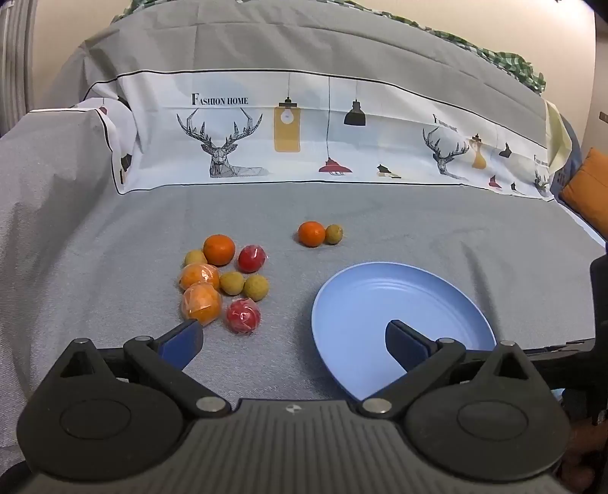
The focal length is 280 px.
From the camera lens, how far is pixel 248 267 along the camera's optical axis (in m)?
0.321

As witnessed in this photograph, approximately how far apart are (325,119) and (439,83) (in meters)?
0.379

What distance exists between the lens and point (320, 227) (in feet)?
1.284

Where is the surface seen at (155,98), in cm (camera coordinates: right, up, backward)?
(-29.8, 32.9, -48.1)

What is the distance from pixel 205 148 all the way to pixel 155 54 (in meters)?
0.263

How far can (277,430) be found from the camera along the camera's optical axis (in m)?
0.052

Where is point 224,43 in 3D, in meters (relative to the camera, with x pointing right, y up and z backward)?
(-0.161, 0.471, -0.491)

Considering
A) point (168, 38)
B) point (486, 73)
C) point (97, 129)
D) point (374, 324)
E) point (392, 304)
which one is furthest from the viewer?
point (486, 73)

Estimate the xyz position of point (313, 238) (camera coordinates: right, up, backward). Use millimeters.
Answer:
(24, 20, -383)

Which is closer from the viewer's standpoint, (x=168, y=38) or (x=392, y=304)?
(x=392, y=304)

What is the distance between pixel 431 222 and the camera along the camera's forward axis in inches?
19.08

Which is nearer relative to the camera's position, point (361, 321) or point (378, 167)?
point (361, 321)

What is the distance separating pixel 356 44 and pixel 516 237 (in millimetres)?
595

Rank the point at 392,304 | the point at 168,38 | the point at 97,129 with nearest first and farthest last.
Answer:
the point at 392,304 < the point at 97,129 < the point at 168,38

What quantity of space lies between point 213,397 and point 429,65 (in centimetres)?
87.5

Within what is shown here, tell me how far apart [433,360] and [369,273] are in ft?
0.796

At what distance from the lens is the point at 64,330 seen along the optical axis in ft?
0.684

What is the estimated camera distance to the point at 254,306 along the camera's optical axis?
25.5cm

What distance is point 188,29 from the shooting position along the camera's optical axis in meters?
0.454

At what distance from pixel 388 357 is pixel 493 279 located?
0.830 ft

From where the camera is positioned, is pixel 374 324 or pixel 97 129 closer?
pixel 374 324

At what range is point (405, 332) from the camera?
117 mm

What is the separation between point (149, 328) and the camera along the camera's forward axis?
238 mm
